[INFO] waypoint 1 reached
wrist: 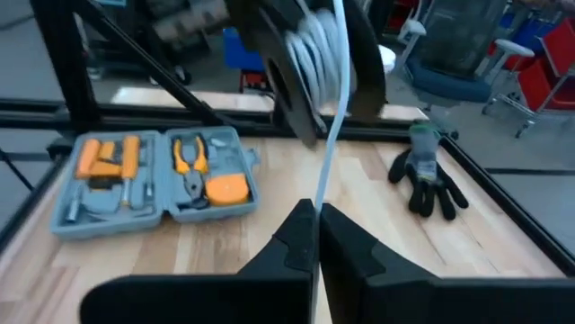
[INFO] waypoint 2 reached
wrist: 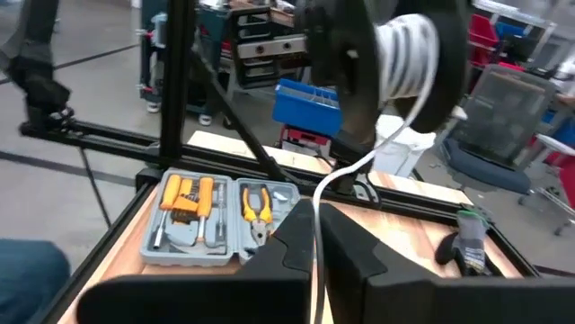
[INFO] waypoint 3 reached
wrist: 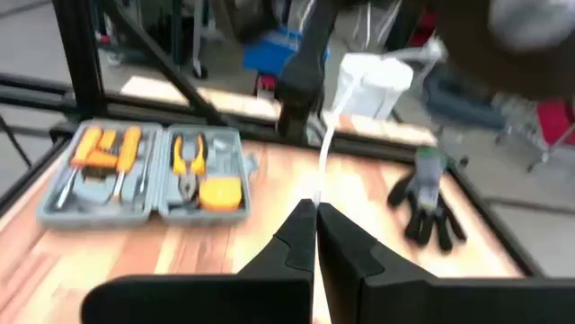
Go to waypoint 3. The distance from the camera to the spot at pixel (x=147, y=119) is 51.6 cm.
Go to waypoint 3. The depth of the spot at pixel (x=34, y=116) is 154.4 cm.
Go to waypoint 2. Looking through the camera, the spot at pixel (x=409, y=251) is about 53.8 cm away.
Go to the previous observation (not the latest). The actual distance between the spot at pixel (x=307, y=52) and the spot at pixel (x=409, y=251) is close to 46.1 cm.
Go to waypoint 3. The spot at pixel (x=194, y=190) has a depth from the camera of 40.2 cm.
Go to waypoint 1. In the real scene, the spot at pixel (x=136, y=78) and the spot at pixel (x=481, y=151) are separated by 269.5 cm, point to point.
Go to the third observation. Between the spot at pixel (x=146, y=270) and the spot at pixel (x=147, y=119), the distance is 29.2 cm.
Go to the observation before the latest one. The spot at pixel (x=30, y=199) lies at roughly 133.1 cm from the camera.
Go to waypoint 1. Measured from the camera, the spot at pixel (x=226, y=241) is 37.2 cm away.
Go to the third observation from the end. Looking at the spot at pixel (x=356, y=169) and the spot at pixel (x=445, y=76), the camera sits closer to the spot at pixel (x=356, y=169).
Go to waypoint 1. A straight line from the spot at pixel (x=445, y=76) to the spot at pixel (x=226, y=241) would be 195.2 cm long.
